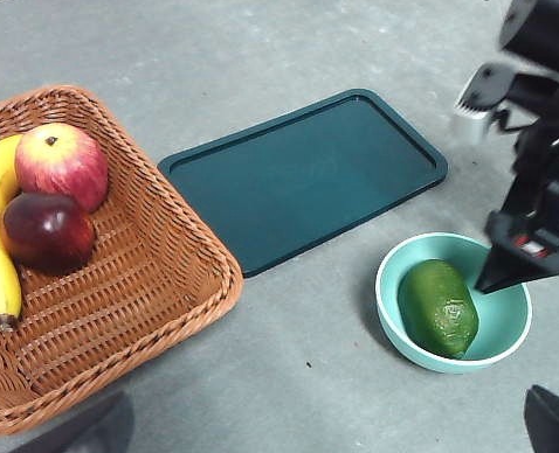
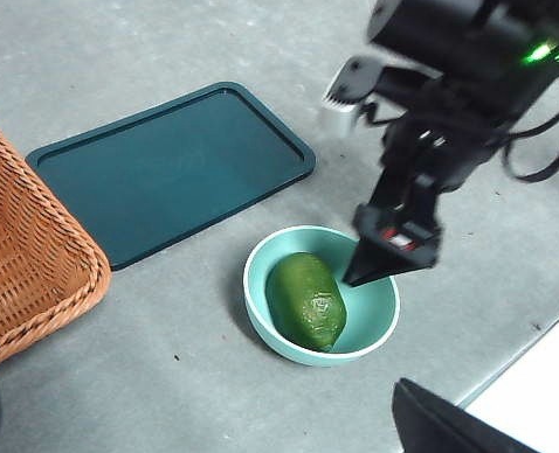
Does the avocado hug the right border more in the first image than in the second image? yes
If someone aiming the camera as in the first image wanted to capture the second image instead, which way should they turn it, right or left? right
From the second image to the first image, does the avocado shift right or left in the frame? right
